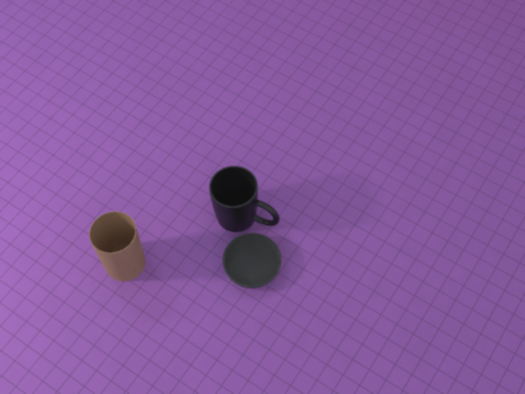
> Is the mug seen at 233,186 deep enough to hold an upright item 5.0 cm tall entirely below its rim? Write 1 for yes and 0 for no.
1
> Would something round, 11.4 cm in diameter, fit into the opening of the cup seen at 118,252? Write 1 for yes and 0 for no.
0
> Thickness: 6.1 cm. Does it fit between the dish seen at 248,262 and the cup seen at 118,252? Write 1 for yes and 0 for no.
1
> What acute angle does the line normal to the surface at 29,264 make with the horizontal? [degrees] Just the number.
90
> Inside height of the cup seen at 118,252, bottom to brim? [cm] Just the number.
10.1
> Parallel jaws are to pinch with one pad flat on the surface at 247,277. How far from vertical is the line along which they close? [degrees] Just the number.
0
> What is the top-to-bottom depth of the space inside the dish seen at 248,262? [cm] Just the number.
1.6
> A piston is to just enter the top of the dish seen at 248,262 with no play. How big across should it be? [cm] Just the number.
8.5
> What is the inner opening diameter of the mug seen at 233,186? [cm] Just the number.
6.8
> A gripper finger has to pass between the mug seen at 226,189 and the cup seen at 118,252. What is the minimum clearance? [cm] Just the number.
11.8
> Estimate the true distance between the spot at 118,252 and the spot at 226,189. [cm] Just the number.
21.5
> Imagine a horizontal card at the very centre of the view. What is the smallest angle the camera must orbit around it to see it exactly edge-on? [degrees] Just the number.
60
